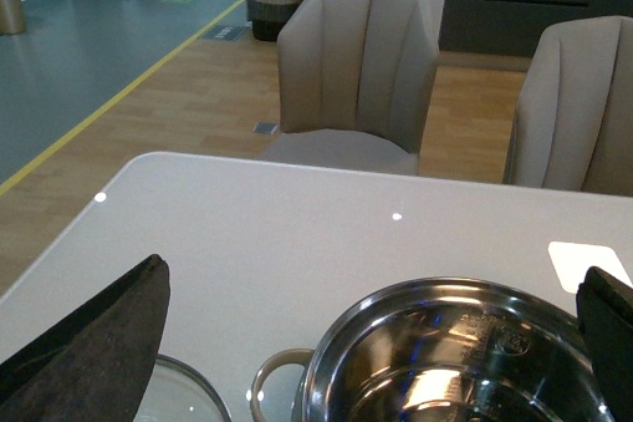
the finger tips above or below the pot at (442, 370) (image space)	above
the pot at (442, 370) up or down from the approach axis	down
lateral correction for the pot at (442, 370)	right
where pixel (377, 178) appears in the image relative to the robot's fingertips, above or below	above
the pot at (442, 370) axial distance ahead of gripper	19 cm
